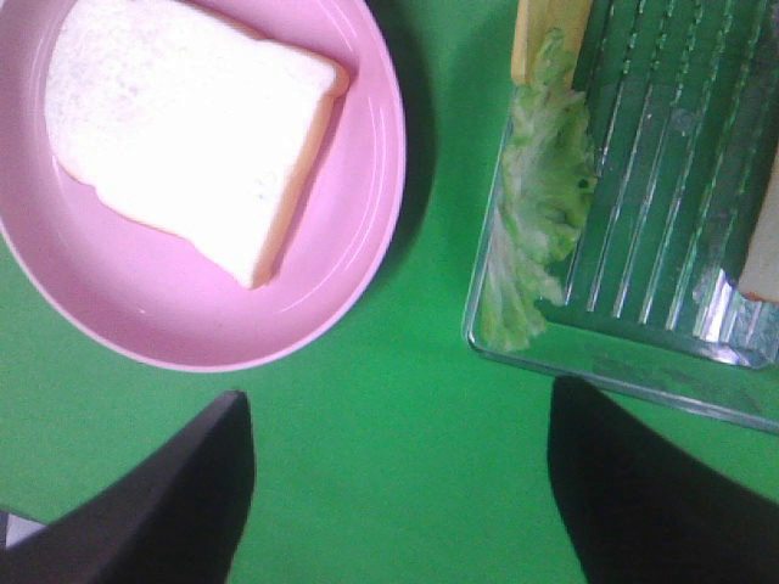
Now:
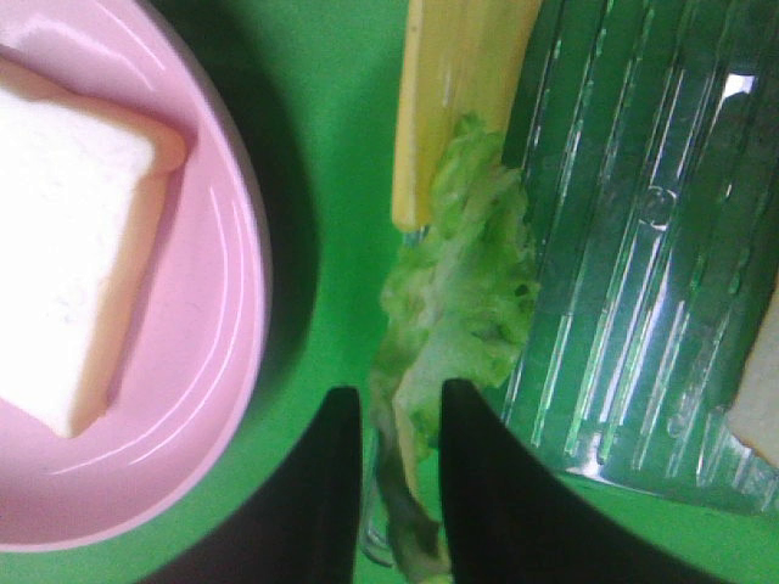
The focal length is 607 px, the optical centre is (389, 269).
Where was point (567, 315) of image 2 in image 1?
[616, 206]
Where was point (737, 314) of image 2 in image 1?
[743, 208]
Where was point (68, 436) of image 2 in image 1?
[250, 287]
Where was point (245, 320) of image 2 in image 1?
[381, 200]
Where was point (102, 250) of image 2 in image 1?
[290, 145]
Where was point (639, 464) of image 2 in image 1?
[671, 325]
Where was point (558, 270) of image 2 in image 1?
[610, 171]
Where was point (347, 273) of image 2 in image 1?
[453, 175]
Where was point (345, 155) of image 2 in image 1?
[458, 88]
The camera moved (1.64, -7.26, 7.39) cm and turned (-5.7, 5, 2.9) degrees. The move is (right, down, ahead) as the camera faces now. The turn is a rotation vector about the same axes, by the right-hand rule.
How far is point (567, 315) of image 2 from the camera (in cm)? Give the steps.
Same point in image 1: (616, 206)
Lens distortion: small
Without the rotation = (616, 206) rotated by (5.7, -5, -2.9) degrees = (556, 137)
Shift in y = 137 − 315 = -178 px
Pixels from centre = 137 − 269 = -132 px
Depth = (focal length × move down − pixels from centre × move ahead) ÷ shift = (607 × (-7.26) − (-132) × 7.39) ÷ (-178) = (-4406.82 − (-975.48)) ÷ (-178) = -3431.34 ÷ (-178) = 19.3 cm
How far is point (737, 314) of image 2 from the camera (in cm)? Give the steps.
Same point in image 1: (743, 208)
Lens distortion: small
Without the rotation = (743, 208) rotated by (5.7, -5, -2.9) degrees = (675, 134)
Shift in y = 134 − 314 = -180 px
Pixels from centre = 134 − 269 = -135 px
Depth = (focal length × move down − pixels from centre × move ahead) ÷ shift = (607 × (-7.26) − (-135) × 7.39) ÷ (-180) = (-4406.82 − (-997.65)) ÷ (-180) = -3409.17 ÷ (-180) = 18.9 cm
